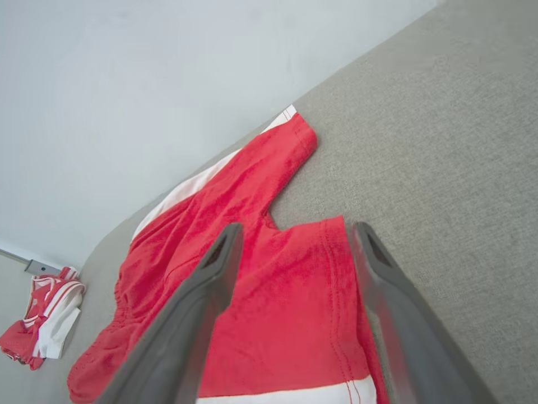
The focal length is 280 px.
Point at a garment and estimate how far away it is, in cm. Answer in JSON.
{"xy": [31, 341], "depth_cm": 41.6}
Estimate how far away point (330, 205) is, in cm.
23.9
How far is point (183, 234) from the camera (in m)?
0.320
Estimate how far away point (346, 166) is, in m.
0.255
